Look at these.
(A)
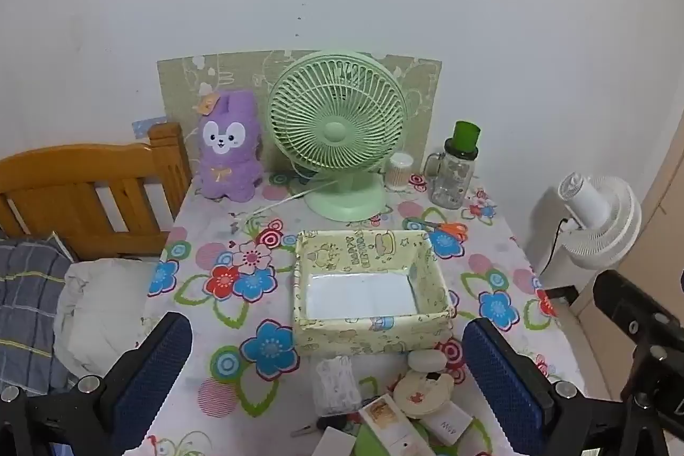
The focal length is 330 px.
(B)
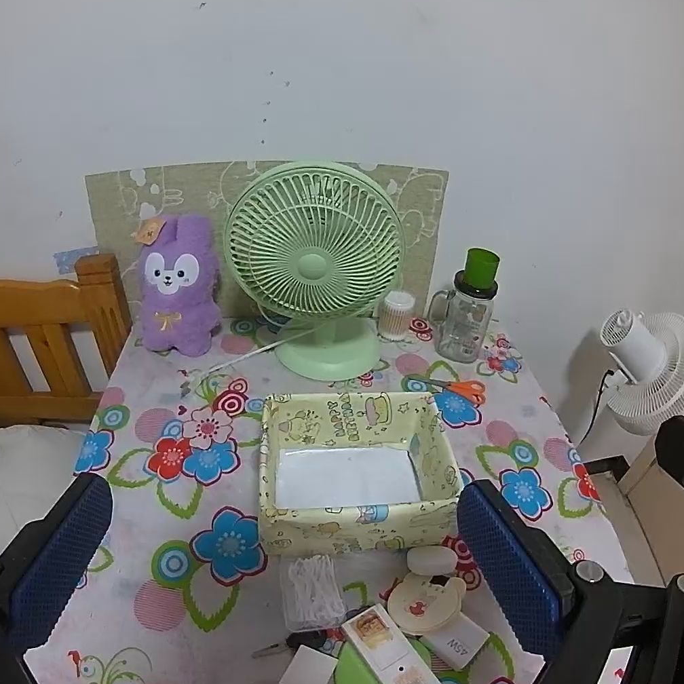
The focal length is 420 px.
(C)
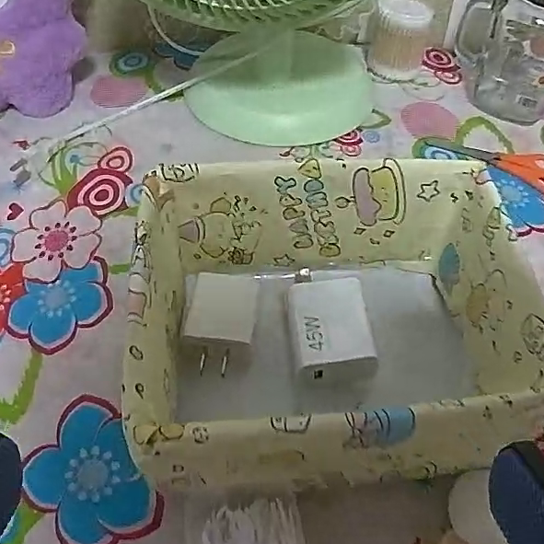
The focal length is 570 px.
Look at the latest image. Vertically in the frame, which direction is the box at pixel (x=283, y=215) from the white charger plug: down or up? up
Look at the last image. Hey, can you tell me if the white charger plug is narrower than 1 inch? no
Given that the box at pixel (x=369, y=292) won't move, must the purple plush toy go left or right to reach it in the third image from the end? right
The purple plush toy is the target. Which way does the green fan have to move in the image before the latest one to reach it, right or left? left
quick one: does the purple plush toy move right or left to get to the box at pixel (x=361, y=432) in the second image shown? right
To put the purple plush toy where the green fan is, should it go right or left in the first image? right
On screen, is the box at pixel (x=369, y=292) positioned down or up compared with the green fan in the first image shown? down
